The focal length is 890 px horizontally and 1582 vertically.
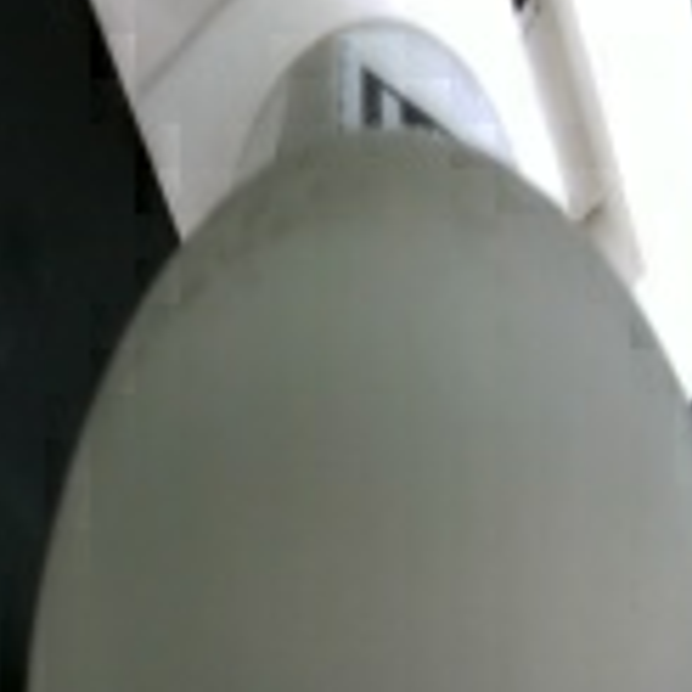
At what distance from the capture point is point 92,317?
0.208m

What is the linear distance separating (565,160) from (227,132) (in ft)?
0.288

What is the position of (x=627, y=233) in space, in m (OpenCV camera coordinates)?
(0.059, -0.013, 0.188)

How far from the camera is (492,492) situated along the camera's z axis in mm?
68

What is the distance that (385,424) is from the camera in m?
0.069

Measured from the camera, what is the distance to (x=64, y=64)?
0.643 feet

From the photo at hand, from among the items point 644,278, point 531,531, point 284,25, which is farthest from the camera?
point 644,278

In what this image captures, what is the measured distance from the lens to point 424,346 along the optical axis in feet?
0.230

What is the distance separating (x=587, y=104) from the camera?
0.611 feet

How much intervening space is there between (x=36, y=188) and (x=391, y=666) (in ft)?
0.516

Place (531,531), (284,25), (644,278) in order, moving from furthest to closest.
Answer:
(644,278) > (284,25) > (531,531)

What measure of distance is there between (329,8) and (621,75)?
70mm

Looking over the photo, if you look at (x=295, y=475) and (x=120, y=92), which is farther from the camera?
(x=120, y=92)

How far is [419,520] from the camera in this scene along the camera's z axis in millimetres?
68

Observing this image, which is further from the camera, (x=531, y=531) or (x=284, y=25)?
(x=284, y=25)

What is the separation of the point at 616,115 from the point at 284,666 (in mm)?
132

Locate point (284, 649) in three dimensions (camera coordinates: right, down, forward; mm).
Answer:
(-5, 13, 67)

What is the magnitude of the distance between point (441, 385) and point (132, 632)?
27mm

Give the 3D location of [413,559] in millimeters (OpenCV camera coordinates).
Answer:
(5, 9, 67)

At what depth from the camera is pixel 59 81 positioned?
0.197m

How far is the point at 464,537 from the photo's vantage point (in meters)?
0.067
